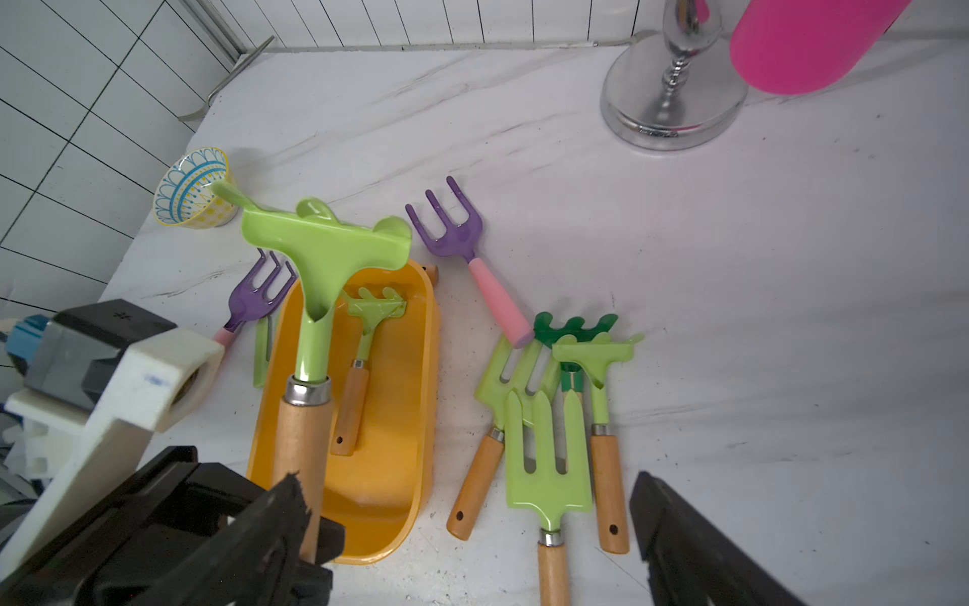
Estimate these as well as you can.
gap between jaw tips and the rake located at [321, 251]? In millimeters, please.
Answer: 117 millimetres
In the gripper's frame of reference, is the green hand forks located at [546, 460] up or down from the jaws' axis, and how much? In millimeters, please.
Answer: 153 millimetres down
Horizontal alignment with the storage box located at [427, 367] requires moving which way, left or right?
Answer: left
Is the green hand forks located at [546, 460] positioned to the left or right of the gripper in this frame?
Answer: right
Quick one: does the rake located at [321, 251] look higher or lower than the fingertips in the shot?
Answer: higher
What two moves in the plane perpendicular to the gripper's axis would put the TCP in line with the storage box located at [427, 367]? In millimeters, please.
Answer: 41 millimetres left and 91 millimetres down
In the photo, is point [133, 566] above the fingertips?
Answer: no
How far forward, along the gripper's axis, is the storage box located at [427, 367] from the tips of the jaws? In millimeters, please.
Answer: 178 millimetres
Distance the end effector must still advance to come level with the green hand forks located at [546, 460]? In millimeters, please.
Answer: 140 millimetres
